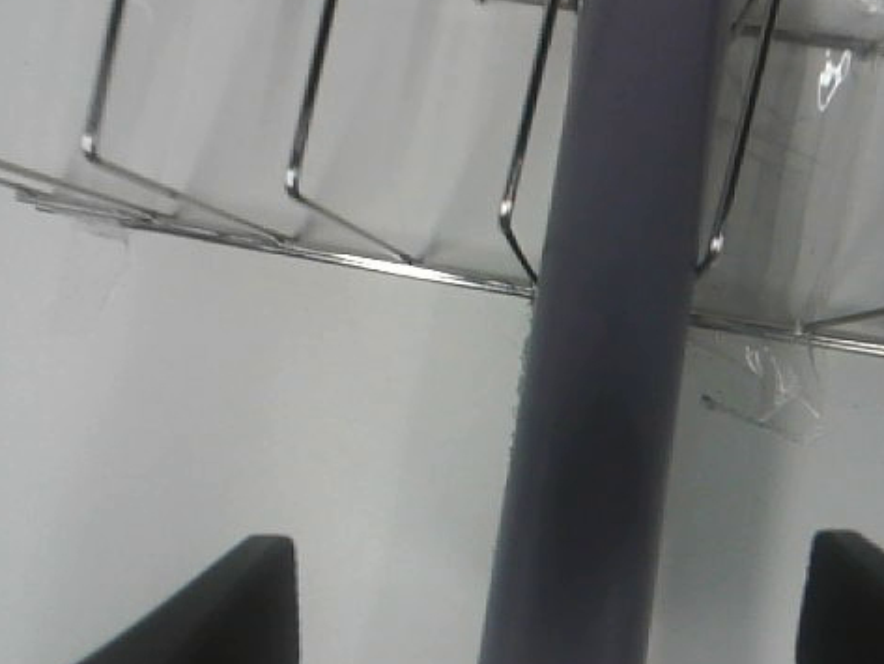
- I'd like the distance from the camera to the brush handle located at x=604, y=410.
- 7.0 inches
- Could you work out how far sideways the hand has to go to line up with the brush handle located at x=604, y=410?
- right: 0.5 inches
